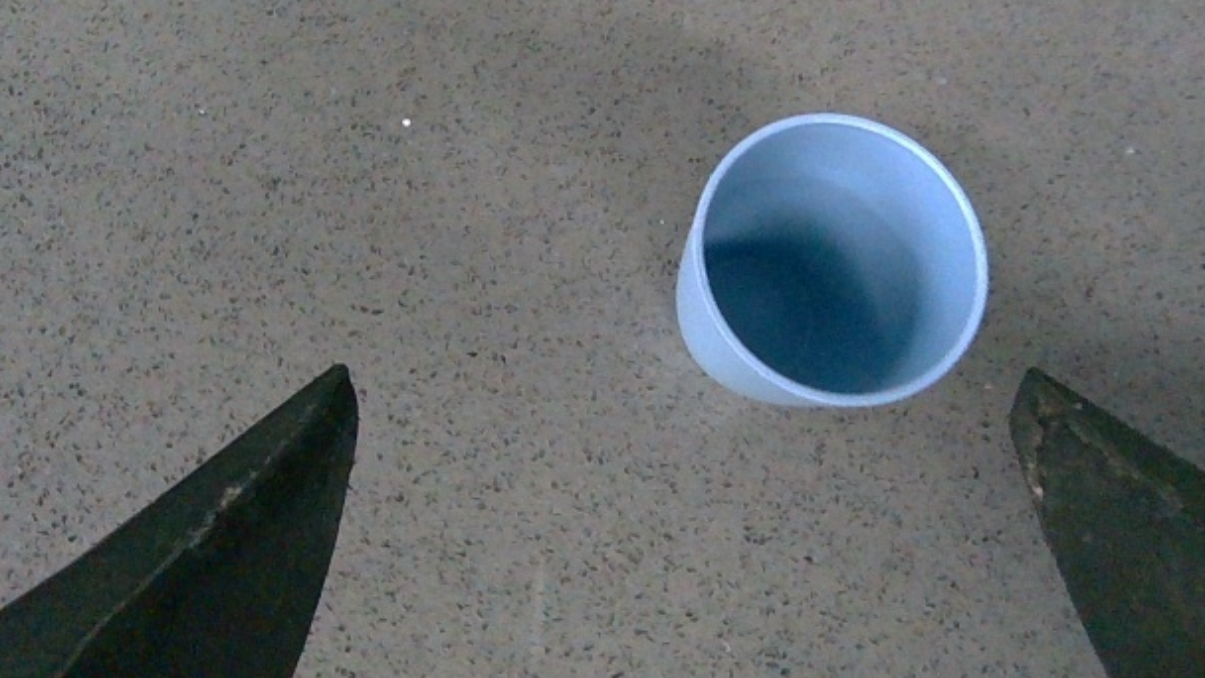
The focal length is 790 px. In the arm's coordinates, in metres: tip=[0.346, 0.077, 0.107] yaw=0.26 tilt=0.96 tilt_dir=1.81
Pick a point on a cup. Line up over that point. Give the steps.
Cup: at (833, 278)
Spot straight below the gripper: (600, 520)
Gap right in the picture ≈ 0.083 m
Gap up in the picture ≈ 0.081 m
Picture right, in the arm's axes = (cos(yaw), sin(yaw)) = (cos(0.26), sin(0.26)) = (0.966, 0.257)
Picture up, in the arm's axes = (-sin(yaw), cos(yaw)) = (-0.257, 0.966)
Move = gap right × picture right + gap up × picture up = 0.083 × (0.966, 0.257) + 0.081 × (-0.257, 0.966) = (0.059, 0.100) m
Target = tip + move = (0.346, 0.077) + (0.059, 0.100) = (0.405, 0.177) m
Length of the move = √(0.059² + 0.100²) = 0.116 m
Already lined up (within 0.02 m)? 0.116 ≥ 0.02, so no
